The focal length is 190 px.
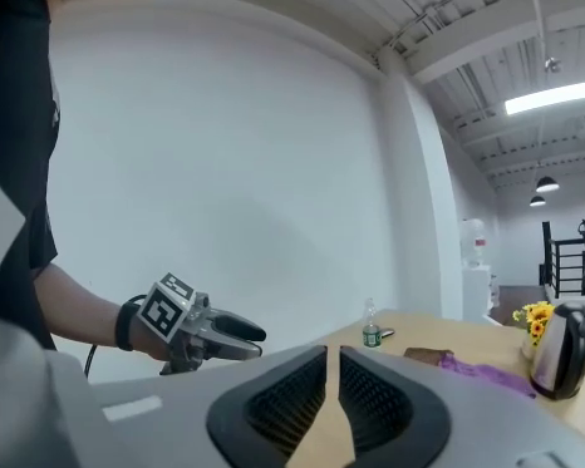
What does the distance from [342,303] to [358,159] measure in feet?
2.817

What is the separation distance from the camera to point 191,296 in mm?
278

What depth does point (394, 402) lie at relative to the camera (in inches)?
2.01

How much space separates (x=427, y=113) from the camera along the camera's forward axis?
4.054ft

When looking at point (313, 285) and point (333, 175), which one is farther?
point (333, 175)

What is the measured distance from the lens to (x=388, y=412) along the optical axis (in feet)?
0.169

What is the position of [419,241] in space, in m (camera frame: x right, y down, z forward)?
(0.837, 0.035, 1.072)

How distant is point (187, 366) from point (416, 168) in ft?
4.832

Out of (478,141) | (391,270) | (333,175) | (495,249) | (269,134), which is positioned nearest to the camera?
(269,134)

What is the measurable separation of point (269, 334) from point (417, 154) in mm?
1403

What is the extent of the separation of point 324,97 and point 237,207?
89.1cm

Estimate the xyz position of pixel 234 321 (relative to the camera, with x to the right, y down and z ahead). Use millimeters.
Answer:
(-110, 154, 322)

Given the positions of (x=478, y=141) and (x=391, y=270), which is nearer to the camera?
(x=391, y=270)

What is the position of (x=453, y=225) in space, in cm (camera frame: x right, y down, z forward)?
(124.3, -10.2, 114.9)

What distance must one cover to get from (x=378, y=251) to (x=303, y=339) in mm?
676

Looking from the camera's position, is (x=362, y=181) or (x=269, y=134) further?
(x=362, y=181)

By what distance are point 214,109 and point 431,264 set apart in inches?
57.57

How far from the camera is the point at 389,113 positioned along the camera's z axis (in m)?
1.245

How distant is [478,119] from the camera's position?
181.8 centimetres

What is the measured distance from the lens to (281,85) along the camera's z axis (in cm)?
93.4

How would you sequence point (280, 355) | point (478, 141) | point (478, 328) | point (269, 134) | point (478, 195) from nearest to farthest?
point (280, 355)
point (478, 328)
point (269, 134)
point (478, 141)
point (478, 195)

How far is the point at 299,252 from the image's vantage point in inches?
33.36

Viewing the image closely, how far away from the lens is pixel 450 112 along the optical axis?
1.889m
